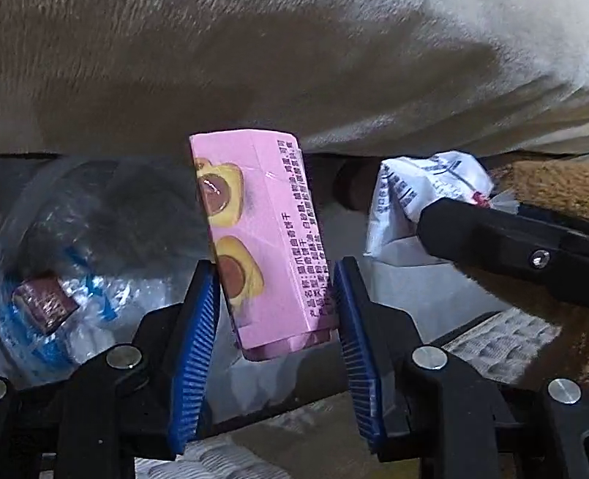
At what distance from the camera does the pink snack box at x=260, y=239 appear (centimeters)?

11.6cm

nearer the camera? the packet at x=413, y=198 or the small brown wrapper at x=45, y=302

The packet

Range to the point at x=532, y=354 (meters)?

0.569m

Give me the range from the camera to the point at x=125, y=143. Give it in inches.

7.8in

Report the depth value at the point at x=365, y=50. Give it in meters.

0.158m

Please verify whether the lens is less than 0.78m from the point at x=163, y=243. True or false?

True

